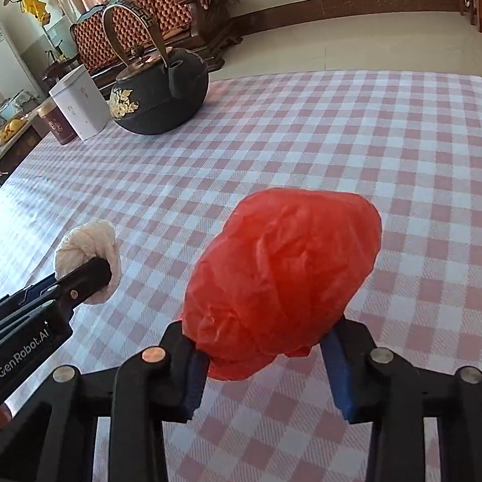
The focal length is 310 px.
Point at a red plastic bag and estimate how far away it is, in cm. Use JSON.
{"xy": [276, 279], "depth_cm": 8.0}
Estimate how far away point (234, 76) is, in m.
1.708
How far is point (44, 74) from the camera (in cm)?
225.8
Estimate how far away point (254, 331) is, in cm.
8.1
